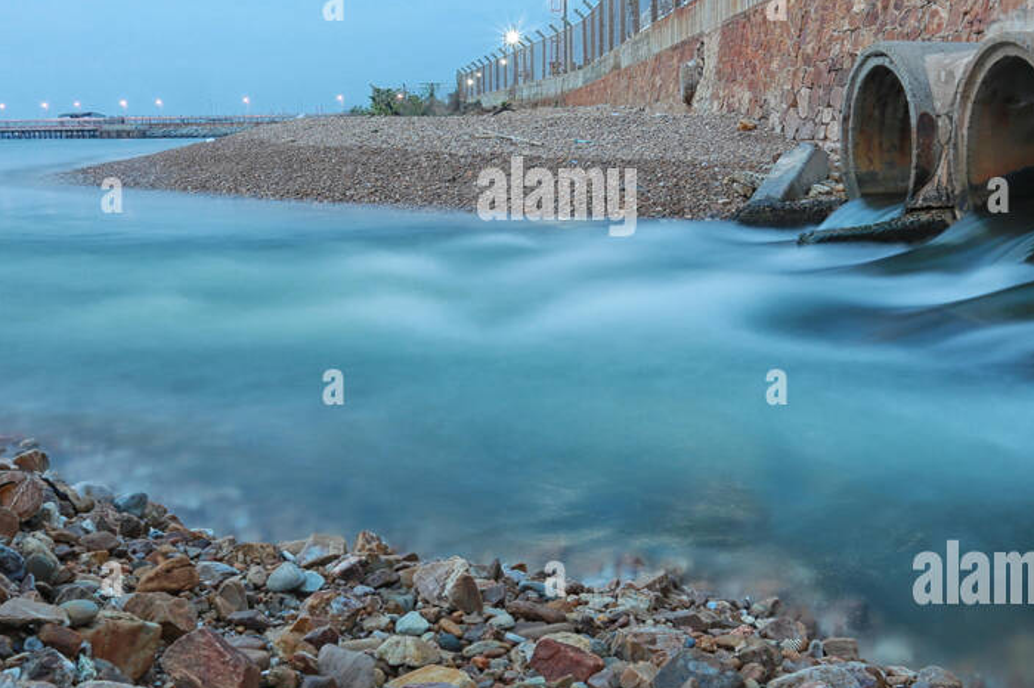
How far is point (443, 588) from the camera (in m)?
2.47
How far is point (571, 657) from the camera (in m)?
2.09
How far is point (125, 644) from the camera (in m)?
1.98
